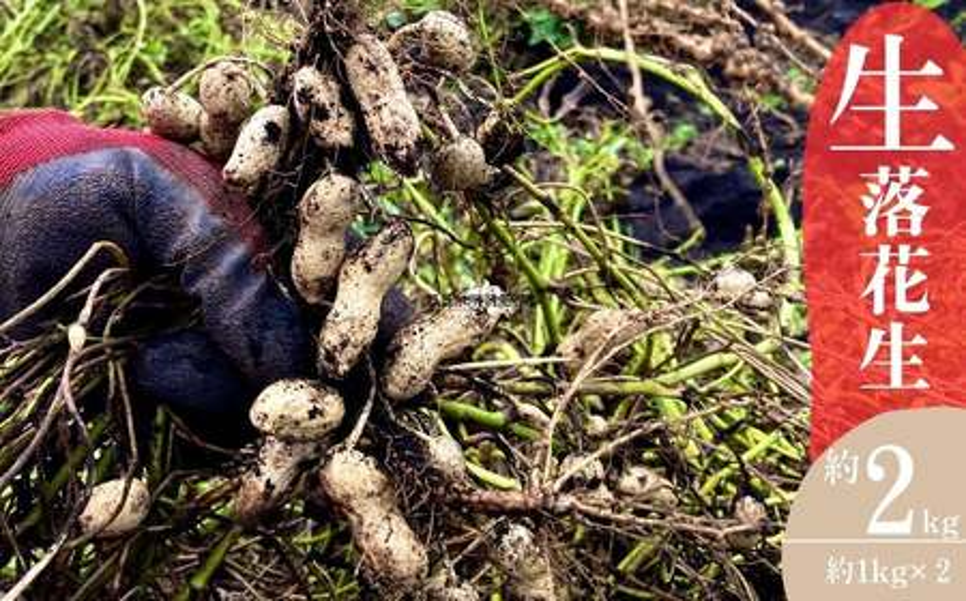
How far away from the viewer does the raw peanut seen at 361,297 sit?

The depth is 57.1 cm.

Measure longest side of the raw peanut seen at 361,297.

around 4.3 cm

